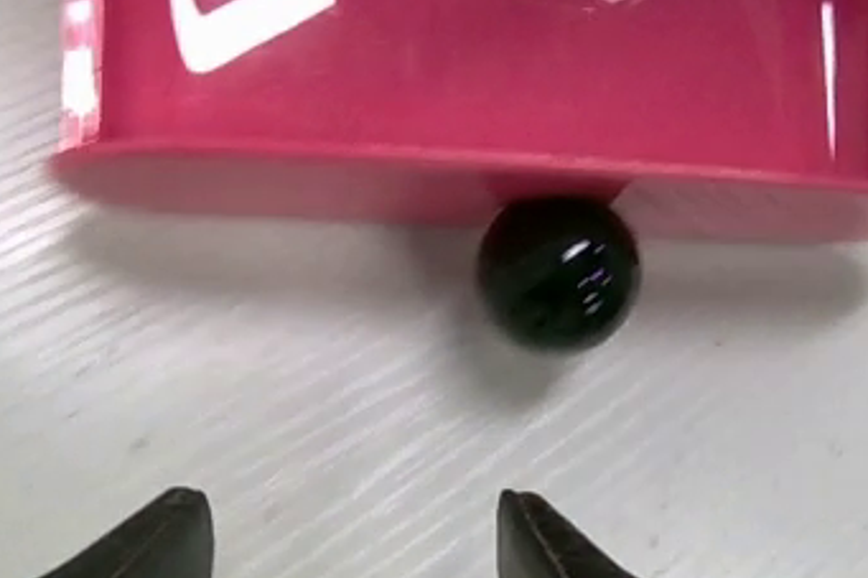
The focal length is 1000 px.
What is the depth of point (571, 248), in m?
0.171
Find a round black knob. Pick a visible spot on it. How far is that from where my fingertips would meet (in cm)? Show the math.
Where the fingertips would meet: at (352, 510), depth ≈ 14.9 cm
Round black knob: at (556, 271), depth ≈ 17.1 cm
Forward = object depth − fingertip depth = 17.1 − 14.9 = 2.2 cm
Right of the fingertips ≈ 3.4 cm
Down from the fingertips ≈ -3.8 cm
Distance = √(forward² + right² + down²) = √(2.2² + 3.4² + (-3.8)²) = 5.6 cm
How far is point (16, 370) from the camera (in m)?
0.181
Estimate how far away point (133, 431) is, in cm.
18.5
